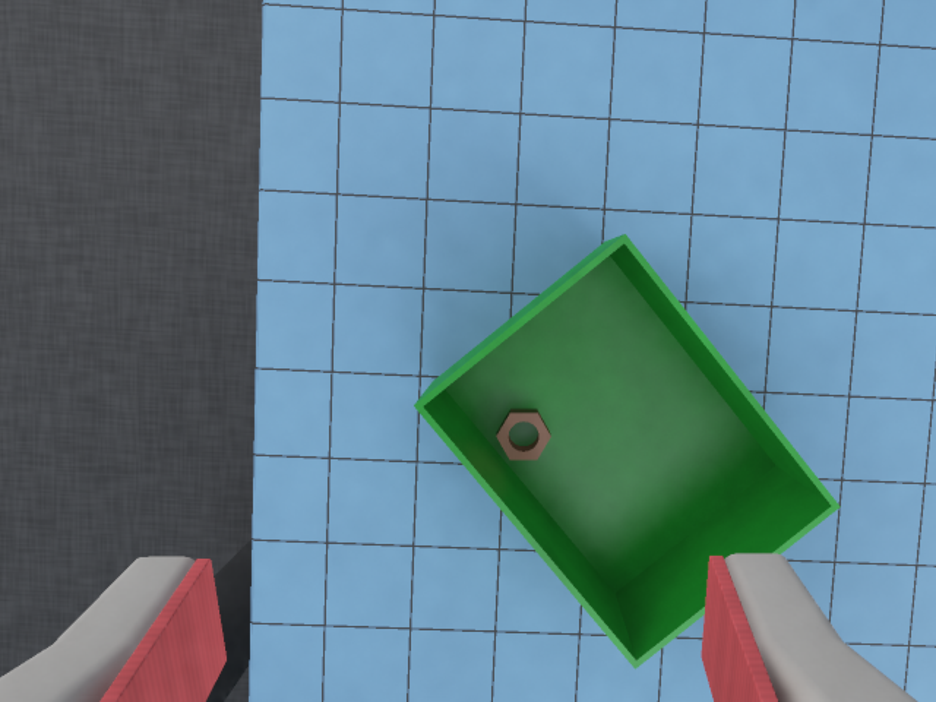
Work out how far left or right the bin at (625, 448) is from the claw.
A) right 2.4 inches
B) left 2.4 inches
A) right 2.4 inches
From the fingertips, how far forward (along the gripper axis) is the nut?
A) 11.8 inches
B) 53.8 inches
C) 32.5 inches
D) 19.6 inches
A) 11.8 inches
if the hand moves 20 inches straight ahead, does it still fall short of the bin
A) No
B) Yes
A) No
Tool tip moves 24 inches along its heading. Still short of the point at (392, 388) afterwards?
A) Yes
B) No
B) No
what's the in-plane offset to the point at (525, 663) from the tool tip's line
A) right 0.1 inches, up 10.0 inches
B) right 0.1 inches, down 10.0 inches
B) right 0.1 inches, down 10.0 inches
State the lateral offset of the point at (392, 388) with respect to the gripper tips.
A) left 2.7 inches
B) right 2.7 inches
A) left 2.7 inches
Please find the distance between the point at (514, 261) and the gripper's fingertips.
A) 13.5 inches
B) 19.8 inches
C) 9.2 inches
A) 13.5 inches
